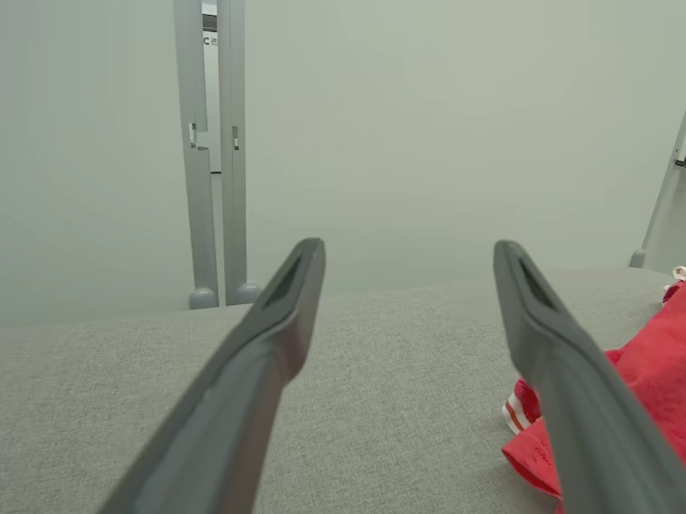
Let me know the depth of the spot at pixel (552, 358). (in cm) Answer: 7.5 centimeters.
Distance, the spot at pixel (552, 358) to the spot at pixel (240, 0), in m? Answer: 0.649 meters.
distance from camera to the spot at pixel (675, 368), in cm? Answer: 25.9 centimeters.
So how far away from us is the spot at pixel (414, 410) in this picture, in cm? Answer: 31.3 centimeters.
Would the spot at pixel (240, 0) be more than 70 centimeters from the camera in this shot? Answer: No.
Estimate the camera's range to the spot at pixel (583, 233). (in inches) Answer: 37.0 inches.
